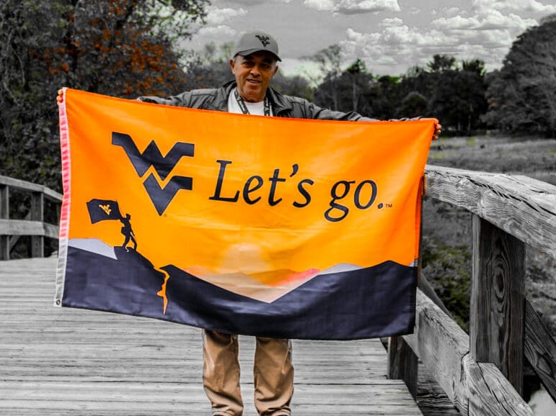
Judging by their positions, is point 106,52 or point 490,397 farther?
point 106,52

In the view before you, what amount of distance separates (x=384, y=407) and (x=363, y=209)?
1.06m

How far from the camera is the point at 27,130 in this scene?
559 inches

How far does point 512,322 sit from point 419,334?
99 centimetres

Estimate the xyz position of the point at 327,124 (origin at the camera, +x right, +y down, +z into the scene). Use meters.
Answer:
(0.20, -0.34, 3.26)

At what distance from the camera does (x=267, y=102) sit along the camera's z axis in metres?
3.45

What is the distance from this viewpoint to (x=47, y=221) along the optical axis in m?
16.0

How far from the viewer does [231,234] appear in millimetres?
3262

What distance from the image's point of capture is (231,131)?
329 cm

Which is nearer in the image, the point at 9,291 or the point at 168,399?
the point at 168,399

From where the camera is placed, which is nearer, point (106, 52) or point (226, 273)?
point (226, 273)

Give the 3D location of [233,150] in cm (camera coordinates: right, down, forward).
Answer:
(-18, -24, 329)

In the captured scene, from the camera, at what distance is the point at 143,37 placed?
49.8 ft

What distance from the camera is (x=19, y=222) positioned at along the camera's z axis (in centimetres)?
979

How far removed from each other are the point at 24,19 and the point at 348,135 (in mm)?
11544

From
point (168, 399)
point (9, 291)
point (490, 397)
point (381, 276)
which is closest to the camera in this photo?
point (490, 397)

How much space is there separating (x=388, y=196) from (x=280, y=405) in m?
0.99

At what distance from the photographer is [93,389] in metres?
3.94

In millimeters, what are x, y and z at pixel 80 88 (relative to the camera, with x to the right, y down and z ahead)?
(-3474, -2111, 13975)

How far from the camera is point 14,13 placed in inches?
525

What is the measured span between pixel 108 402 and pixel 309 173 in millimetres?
1486

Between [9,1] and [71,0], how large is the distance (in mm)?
1347

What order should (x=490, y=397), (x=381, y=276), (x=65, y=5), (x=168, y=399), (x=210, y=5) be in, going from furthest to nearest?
(x=210, y=5) > (x=65, y=5) > (x=168, y=399) > (x=381, y=276) > (x=490, y=397)
